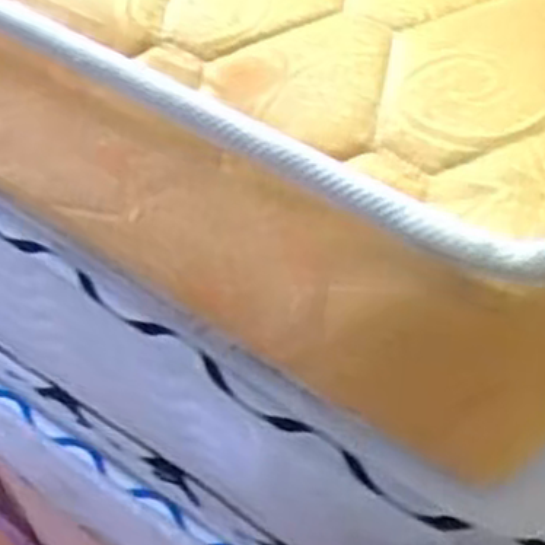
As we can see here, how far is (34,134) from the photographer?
71.5 centimetres

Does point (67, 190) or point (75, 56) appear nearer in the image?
point (75, 56)

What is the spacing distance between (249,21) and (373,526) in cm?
32.5

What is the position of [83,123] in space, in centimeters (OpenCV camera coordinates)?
(-11.2, -8.9, 67.1)

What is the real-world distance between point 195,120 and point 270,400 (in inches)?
7.97

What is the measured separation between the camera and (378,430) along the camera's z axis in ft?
2.18

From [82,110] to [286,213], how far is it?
6.18 inches

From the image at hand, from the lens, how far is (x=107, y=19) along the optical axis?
66.0cm

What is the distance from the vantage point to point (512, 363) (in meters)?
0.56

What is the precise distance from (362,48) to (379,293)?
0.14m

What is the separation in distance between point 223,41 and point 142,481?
444 mm

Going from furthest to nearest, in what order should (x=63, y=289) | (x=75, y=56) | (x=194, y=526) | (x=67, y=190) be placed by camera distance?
1. (x=194, y=526)
2. (x=63, y=289)
3. (x=67, y=190)
4. (x=75, y=56)

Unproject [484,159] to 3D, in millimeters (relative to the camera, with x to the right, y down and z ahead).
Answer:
(108, -57, 564)

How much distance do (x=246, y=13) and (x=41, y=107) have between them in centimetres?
14.5

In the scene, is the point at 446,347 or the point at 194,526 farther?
the point at 194,526

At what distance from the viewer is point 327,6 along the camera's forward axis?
0.64m

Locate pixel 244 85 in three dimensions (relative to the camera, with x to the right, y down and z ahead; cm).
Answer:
(-1.6, -10.3, 61.3)

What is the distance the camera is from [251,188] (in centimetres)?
59.9

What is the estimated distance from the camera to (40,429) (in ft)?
3.36

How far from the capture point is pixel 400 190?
0.56 metres

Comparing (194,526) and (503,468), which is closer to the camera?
(503,468)

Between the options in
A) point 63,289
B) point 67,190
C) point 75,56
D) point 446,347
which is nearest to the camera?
point 446,347

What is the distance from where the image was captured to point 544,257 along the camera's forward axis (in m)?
0.52
